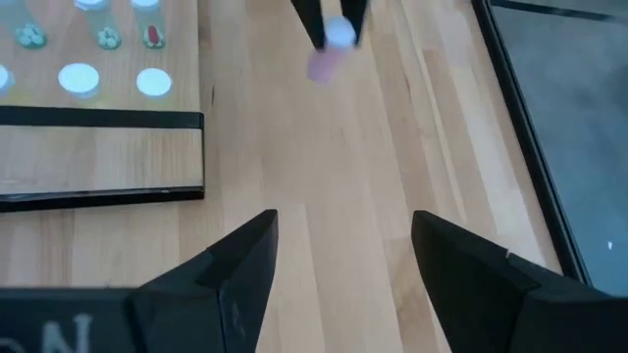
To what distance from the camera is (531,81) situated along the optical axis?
209.8cm

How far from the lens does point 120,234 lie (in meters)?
0.317

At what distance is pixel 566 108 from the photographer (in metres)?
2.127

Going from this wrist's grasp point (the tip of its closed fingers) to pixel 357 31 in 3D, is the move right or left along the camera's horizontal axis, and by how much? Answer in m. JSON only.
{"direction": "right", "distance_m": 0.025}

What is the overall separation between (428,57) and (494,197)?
0.249 meters

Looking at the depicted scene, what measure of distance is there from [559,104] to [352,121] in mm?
2357

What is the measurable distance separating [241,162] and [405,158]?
227mm

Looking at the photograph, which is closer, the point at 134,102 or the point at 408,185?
the point at 134,102

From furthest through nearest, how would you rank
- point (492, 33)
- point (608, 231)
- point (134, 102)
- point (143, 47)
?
point (608, 231) > point (492, 33) > point (143, 47) > point (134, 102)

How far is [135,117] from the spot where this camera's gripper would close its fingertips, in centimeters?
14.3

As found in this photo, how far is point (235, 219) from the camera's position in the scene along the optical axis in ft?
1.168

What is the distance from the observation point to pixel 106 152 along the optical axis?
0.293m

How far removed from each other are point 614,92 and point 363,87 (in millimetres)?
2928

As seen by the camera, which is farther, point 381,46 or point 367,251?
point 381,46

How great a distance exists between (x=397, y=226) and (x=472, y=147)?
0.194 metres

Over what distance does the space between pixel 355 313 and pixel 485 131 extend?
35.7 cm

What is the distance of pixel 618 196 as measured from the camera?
78.79 inches

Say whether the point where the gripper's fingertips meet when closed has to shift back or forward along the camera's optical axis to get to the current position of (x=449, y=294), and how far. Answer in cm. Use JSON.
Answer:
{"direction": "back", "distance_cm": 2.6}

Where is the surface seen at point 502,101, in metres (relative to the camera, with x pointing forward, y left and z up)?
(0.547, -0.328, 0.128)

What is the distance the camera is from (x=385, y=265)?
393 millimetres

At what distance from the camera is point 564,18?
2.474m

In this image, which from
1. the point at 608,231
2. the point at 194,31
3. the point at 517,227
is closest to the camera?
the point at 194,31

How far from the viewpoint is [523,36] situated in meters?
2.229

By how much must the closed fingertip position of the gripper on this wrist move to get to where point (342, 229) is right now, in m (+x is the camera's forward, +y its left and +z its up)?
(0.281, -0.025, -0.049)

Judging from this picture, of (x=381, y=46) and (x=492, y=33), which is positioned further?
(x=492, y=33)

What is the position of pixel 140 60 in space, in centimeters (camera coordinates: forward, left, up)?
(33.0, 18.1, 12.0)

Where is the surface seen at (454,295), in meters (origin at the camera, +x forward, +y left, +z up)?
(0.082, -0.036, -0.031)
